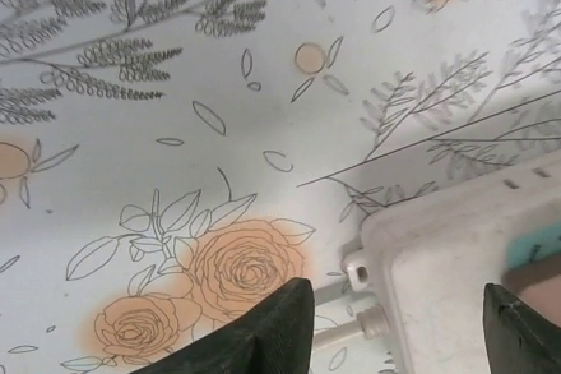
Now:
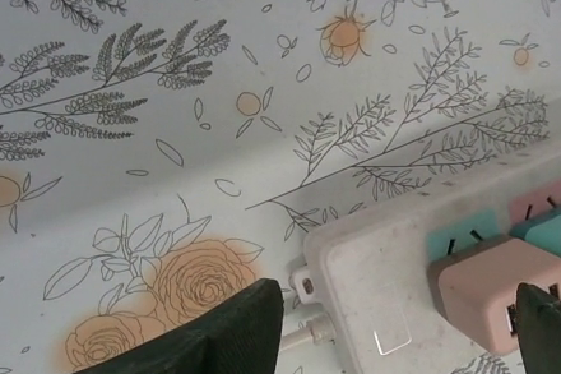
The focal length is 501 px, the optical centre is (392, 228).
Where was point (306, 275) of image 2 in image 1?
[362, 263]
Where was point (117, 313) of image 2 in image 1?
[149, 294]
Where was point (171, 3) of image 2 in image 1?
out of view
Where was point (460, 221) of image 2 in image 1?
[552, 226]
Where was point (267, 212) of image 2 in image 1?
[322, 190]
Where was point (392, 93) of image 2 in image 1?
[490, 50]
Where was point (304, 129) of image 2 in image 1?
[376, 93]
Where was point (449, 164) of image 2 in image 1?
[543, 139]
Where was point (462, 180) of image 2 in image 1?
[559, 171]
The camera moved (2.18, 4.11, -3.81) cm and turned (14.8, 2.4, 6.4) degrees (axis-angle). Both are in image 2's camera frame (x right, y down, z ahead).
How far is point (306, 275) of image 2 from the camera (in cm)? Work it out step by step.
Same point in image 1: (362, 263)
Lens distortion: small
Corrected for the turn = (362, 263) rotated by (-14.8, -2.4, -6.4) degrees = (350, 403)
Parallax in y = 403 − 275 = 128 px
Pixels from centre = 403 − 228 = 175 px
Depth = (focal length × move down − pixels from centre × move ahead) ÷ parallax = (501 × 4.11 − 175 × (-3.81)) ÷ 128 = (2059.11 − (-666.75)) ÷ 128 = 2725.86 ÷ 128 = 21.3 cm
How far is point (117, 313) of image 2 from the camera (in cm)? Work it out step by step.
Same point in image 1: (149, 294)
Lens distortion: small
Corrected for the turn = (149, 294) rotated by (-14.8, -2.4, -6.4) degrees = (119, 468)
Parallax in y = 468 − 313 = 155 px
Pixels from centre = 468 − 228 = 240 px
Depth = (focal length × move down − pixels from centre × move ahead) ÷ parallax = (501 × 4.11 − 240 × (-3.81)) ÷ 155 = (2059.11 − (-914.4)) ÷ 155 = 2973.51 ÷ 155 = 19.2 cm
